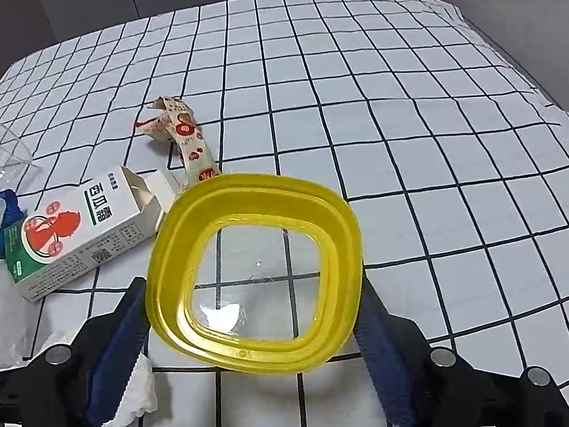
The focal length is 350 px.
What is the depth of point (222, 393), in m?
0.150
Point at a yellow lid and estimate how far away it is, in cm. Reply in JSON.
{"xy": [291, 203], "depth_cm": 13.6}
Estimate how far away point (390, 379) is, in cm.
7.3
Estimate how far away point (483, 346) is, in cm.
13.8
